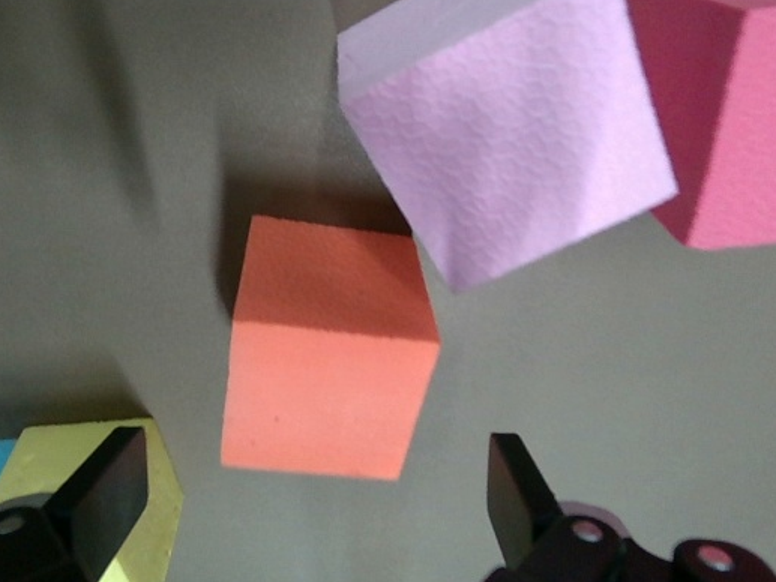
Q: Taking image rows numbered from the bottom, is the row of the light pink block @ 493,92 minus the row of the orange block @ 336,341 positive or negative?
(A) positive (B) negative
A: (A) positive
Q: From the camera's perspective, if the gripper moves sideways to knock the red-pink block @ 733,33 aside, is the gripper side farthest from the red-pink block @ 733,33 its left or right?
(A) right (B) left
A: (B) left
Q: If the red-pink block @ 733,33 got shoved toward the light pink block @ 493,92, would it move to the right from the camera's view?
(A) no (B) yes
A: (A) no
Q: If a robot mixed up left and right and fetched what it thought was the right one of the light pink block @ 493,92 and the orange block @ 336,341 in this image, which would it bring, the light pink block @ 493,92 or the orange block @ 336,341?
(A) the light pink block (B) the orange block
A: (B) the orange block
